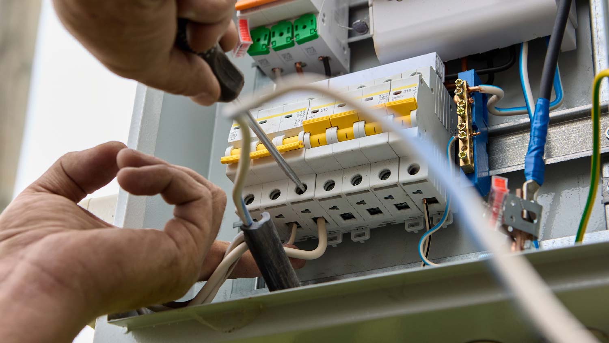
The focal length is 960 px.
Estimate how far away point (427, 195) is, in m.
0.626
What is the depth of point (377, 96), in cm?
64.7
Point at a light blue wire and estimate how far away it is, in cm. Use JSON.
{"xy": [445, 207], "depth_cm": 64.0}
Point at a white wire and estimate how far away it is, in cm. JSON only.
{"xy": [240, 251], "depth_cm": 57.2}
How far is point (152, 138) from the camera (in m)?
0.712
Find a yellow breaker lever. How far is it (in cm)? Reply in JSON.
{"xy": [264, 150], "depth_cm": 65.5}
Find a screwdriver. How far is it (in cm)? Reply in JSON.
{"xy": [232, 92], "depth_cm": 49.6}
